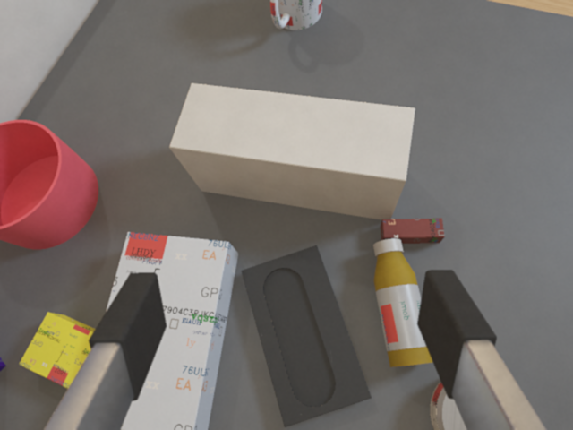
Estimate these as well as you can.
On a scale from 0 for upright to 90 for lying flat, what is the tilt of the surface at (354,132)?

90 deg

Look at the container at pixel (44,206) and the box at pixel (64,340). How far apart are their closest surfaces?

9 cm

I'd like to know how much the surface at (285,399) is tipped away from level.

0 deg

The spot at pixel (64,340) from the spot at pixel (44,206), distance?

15 cm

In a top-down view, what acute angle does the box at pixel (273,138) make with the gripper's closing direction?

12 deg

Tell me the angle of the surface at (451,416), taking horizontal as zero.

0 deg

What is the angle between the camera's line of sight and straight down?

21 deg

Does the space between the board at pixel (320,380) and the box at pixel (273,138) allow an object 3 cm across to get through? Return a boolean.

true

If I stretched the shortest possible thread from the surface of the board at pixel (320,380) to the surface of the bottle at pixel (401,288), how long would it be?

3 cm

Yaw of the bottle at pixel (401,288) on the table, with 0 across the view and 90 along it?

84 deg

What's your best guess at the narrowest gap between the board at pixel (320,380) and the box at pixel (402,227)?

7 cm

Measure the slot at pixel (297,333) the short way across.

5 cm

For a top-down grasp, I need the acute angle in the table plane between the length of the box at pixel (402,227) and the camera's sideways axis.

1 deg

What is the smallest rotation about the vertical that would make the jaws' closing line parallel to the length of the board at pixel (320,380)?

73 deg

